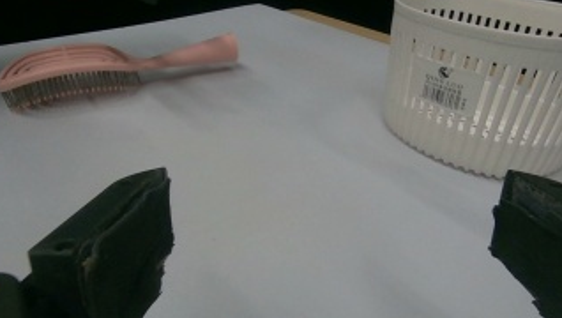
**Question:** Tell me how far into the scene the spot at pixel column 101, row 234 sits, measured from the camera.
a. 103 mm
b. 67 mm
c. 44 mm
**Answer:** b.

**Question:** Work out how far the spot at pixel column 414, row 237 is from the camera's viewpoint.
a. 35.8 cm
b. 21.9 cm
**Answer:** b.

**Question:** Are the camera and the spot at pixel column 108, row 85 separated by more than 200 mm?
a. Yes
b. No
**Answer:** a.

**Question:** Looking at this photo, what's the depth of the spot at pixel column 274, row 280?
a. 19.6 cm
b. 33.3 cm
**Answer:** a.

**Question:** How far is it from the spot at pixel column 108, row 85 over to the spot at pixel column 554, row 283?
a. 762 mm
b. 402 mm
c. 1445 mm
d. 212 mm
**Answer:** b.

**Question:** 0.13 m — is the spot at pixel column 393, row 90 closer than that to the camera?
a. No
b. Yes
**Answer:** a.

